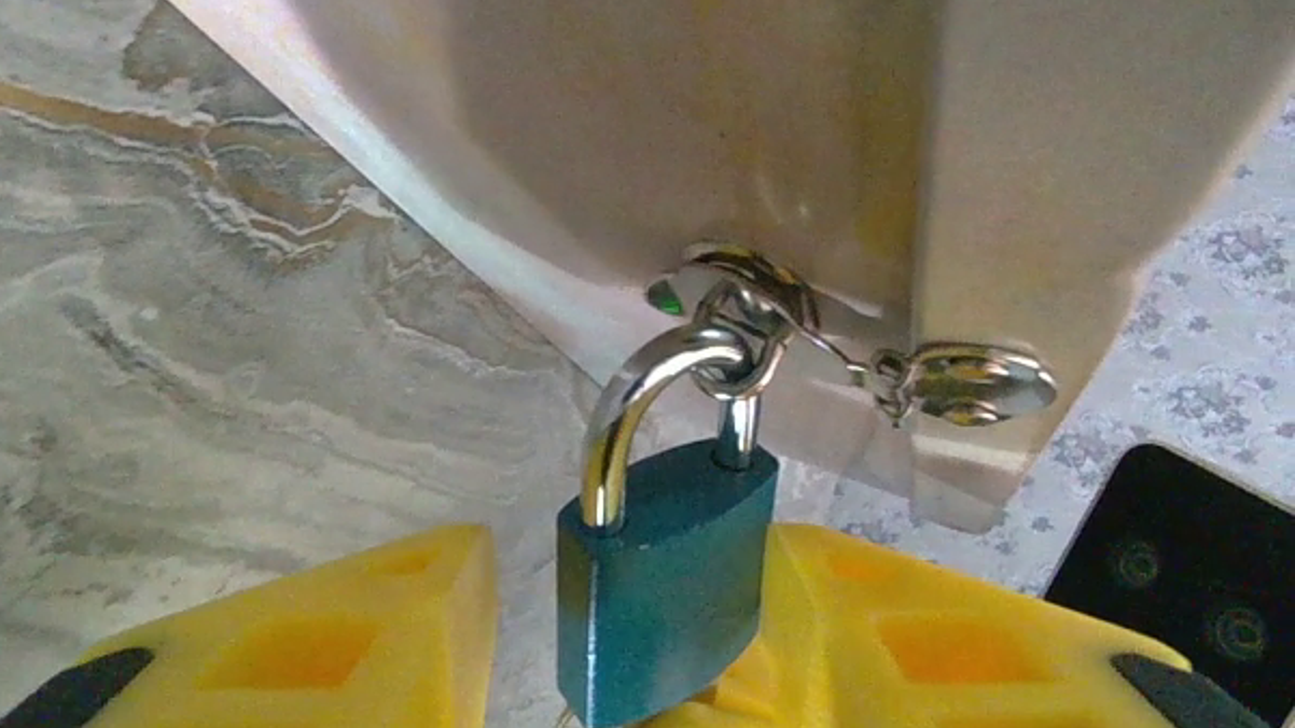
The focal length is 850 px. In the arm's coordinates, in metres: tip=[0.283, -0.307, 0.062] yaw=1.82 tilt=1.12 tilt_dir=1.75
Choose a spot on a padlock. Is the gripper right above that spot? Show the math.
Padlock: at (660, 578)
Spot straight below the gripper: (627, 569)
Offset right in the picture ≈ -0.002 m
Offset up in the picture ≈ 0.004 m
Picture right, in the arm's axes = (cos(yaw), sin(yaw)) = (cos(1.82), sin(1.82)) = (-0.247, 0.969)
Picture up, in the arm's axes = (-sin(yaw), cos(yaw)) = (-0.969, -0.247)
Move = offset right * picture right + offset up * picture up = -0.002 * (-0.247, 0.969) + 0.004 * (-0.969, -0.247) = (-0.003, -0.003) m
New position = tip + move = (0.283, -0.307) + (-0.003, -0.003) = (0.280, -0.310) m
Distance to move = sqrt((-0.003)^2 + (-0.003)^2) = 0.004 m
Lined up (within 0.02 m)? 0.004 < 0.02, so yes
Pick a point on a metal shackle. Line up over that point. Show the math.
Metal shackle: at (703, 345)
Spot straight below the gripper: (627, 569)
Offset right in the picture ≈ 0.010 m
Offset up in the picture ≈ 0.025 m
Picture right, in the arm's axes = (cos(yaw), sin(yaw)) = (cos(1.82), sin(1.82)) = (-0.247, 0.969)
Picture up, in the arm's axes = (-sin(yaw), cos(yaw)) = (-0.969, -0.247)
Move = offset right * picture right + offset up * picture up = 0.010 * (-0.247, 0.969) + 0.025 * (-0.969, -0.247) = (-0.027, 0.004) m
New position = tip + move = (0.283, -0.307) + (-0.027, 0.004) = (0.256, -0.303) m
Distance to move = sqrt((-0.027)^2 + 0.004^2) = 0.027 m
Lined up already (within 0.02 m)? 0.027 >= 0.02, so no
